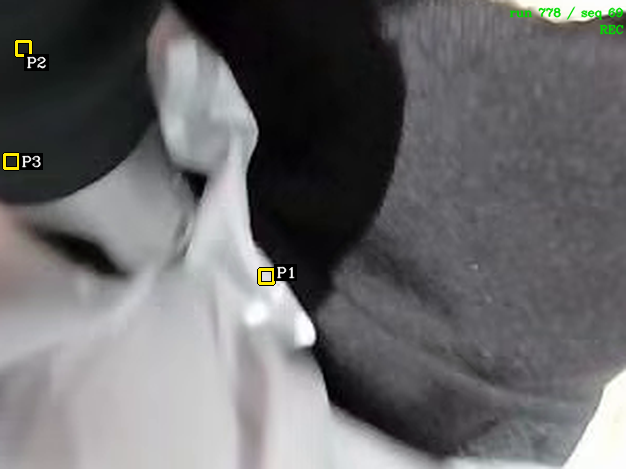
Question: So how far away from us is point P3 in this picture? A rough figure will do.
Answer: It's about 0.09 m away.

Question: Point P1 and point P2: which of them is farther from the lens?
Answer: Farther: point P1

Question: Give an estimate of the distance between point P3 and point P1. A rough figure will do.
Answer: It's about 0.05 m.

